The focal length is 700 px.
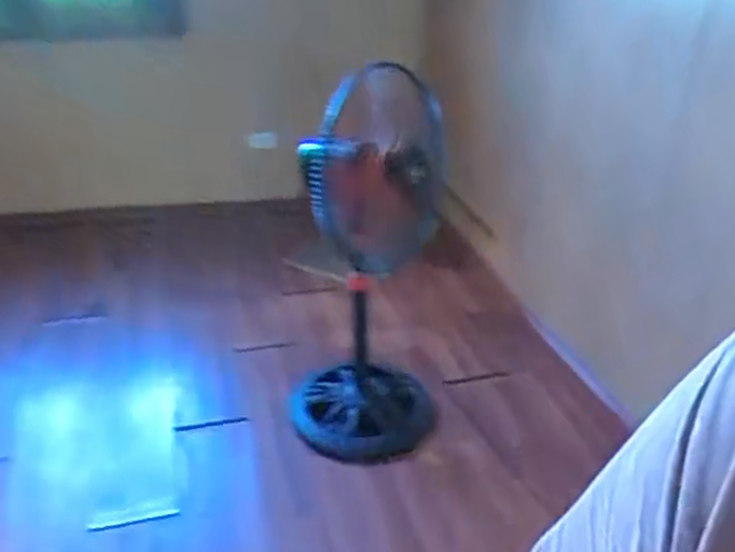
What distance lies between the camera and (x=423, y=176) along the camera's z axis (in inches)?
67.22

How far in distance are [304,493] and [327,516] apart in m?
0.077

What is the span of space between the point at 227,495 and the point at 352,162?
2.751 feet

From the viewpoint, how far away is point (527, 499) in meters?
1.752

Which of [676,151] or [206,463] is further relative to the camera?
[206,463]

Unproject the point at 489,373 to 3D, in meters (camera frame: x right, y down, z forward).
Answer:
(0.358, 0.285, 2.058)

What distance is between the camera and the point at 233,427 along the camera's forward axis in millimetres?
1827

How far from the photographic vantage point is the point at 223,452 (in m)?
1.758

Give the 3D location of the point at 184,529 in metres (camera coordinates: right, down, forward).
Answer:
(-0.416, 0.578, 1.603)

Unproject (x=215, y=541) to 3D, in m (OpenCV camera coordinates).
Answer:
(-0.348, 0.606, 1.606)

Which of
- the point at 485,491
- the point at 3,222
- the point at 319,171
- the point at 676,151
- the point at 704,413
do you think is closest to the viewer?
the point at 704,413

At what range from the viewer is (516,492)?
69.03 inches

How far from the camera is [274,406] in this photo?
175.3 centimetres

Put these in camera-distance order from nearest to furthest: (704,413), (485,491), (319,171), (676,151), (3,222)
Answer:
(704,413) → (676,151) → (319,171) → (485,491) → (3,222)

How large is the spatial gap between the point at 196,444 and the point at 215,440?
0.048 metres

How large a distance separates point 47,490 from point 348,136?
104.5 cm

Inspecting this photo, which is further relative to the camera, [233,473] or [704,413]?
[233,473]

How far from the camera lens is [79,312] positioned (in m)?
2.210

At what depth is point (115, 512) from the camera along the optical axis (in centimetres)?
159.5

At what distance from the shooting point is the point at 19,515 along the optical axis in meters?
1.542

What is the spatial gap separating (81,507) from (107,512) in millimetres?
60

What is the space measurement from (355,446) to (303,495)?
0.190 meters

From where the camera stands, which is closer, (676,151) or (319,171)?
(676,151)
